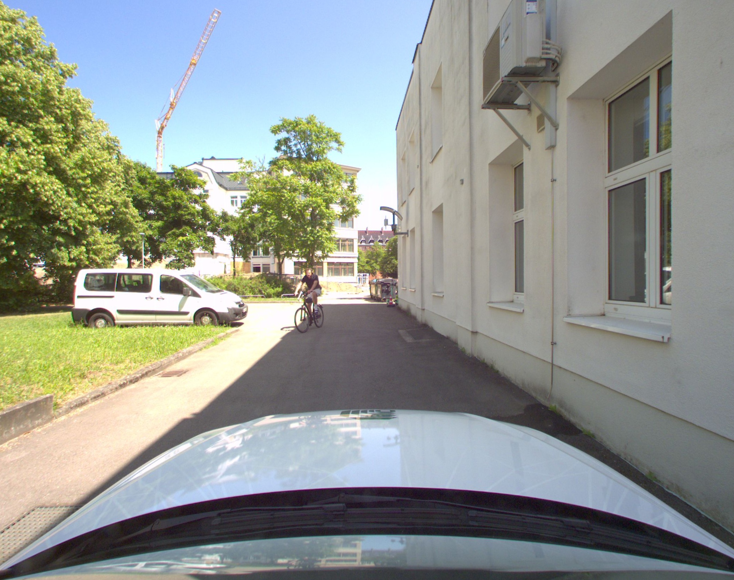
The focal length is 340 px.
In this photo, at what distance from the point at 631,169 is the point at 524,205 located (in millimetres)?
1279

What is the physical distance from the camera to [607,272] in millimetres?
3563

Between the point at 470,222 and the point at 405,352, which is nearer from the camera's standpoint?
the point at 470,222

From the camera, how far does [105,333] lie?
8467mm

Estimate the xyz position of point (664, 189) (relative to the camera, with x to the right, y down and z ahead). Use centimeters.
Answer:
(213, -71, 243)

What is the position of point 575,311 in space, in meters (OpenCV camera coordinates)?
(2.21, 0.23, 3.64)

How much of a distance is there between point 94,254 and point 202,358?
528 inches

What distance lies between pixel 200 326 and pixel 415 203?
7667 mm

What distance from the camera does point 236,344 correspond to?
8.14 metres

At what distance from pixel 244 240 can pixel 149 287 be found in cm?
1623

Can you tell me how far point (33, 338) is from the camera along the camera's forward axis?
7267 millimetres

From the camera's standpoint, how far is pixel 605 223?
3.54 meters

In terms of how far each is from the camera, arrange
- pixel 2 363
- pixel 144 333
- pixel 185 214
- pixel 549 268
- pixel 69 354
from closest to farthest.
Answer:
pixel 549 268, pixel 2 363, pixel 69 354, pixel 144 333, pixel 185 214

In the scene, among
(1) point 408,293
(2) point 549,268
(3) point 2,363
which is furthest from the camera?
(1) point 408,293

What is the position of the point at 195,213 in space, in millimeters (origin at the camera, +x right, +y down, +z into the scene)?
(-12840, -5656, 25199)

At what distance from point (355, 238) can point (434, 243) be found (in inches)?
2013

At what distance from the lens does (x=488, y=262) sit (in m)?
5.62

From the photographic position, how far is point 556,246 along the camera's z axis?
3.70 metres

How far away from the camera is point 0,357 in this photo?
16.6 ft

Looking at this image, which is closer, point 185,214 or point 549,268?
point 549,268

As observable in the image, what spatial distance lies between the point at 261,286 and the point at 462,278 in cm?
2198

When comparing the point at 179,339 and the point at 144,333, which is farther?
the point at 144,333

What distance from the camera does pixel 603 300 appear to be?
3.62 meters
